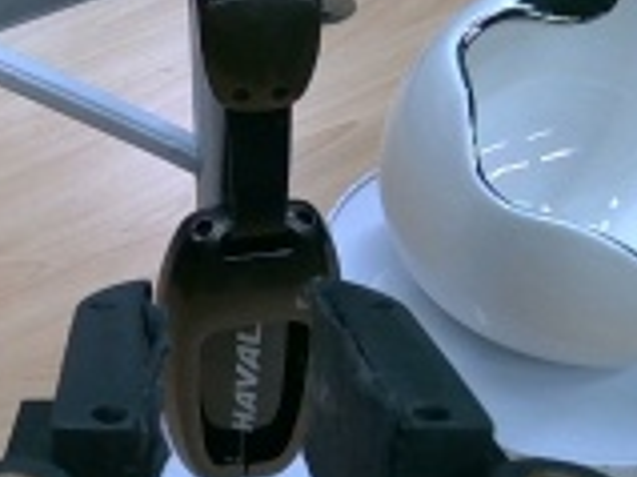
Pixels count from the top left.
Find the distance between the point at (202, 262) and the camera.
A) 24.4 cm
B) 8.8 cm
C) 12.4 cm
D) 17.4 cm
D

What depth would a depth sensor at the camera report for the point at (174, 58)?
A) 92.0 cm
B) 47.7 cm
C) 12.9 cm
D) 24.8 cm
B

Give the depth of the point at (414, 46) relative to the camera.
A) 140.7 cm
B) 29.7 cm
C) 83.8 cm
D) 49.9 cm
D

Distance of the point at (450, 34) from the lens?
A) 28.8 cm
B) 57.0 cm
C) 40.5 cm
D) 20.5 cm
A

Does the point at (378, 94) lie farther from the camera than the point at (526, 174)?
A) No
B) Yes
B

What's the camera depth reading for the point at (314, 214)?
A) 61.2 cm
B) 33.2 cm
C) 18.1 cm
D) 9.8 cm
C

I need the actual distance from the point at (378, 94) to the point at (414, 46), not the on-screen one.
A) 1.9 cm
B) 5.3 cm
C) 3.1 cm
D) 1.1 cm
B

